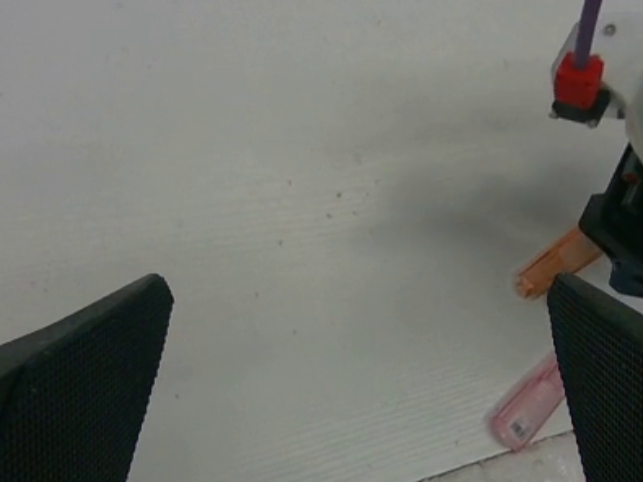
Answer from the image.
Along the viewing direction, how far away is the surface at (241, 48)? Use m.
0.423 meters
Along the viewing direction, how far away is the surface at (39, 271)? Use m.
0.374 meters
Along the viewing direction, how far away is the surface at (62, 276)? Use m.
0.375 meters
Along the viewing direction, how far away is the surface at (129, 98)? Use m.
0.402 meters
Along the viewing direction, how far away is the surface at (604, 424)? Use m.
0.114 meters
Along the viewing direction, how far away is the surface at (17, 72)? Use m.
0.392 meters
